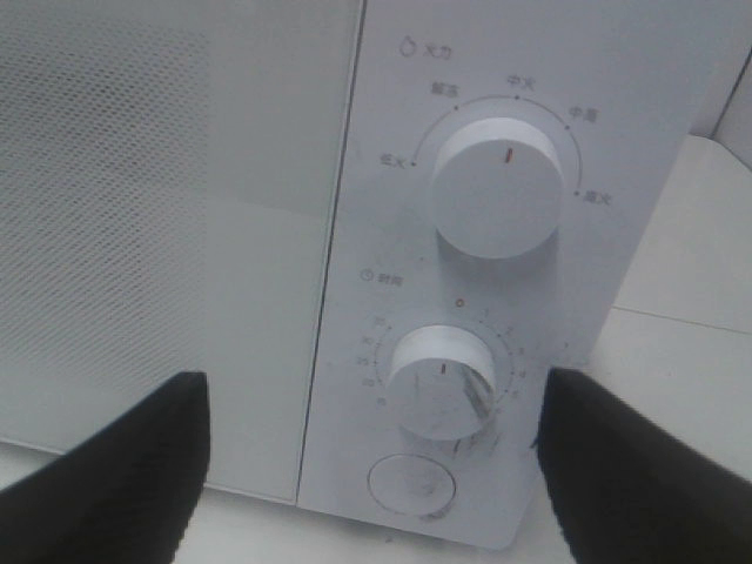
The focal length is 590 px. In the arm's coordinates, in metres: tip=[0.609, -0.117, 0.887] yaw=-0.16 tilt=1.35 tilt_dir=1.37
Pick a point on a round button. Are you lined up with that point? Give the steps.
Round button: pixel (410, 483)
Where the gripper would land if lowered straight down: below the image
Error right in the image ≈ 0.038 m
Error up in the image ≈ 0.067 m
Image right, in the arm's axes = (cos(yaw), sin(yaw)) = (cos(-0.16), sin(-0.16)) = (0.987, -0.159)
Image up, in the arm's axes = (-sin(yaw), cos(yaw)) = (0.159, 0.987)
Move = error right * image right + error up * image up = 0.038 * (0.987, -0.159) + 0.067 * (0.159, 0.987) = (0.048, 0.060) m
Target = tip + move = (0.609, -0.117) + (0.048, 0.060) = (0.657, -0.057) m
Length of the move = sqrt(0.048^2 + 0.060^2) = 0.077 m
Lined up (within 0.02 m)? 0.077 >= 0.02, so no
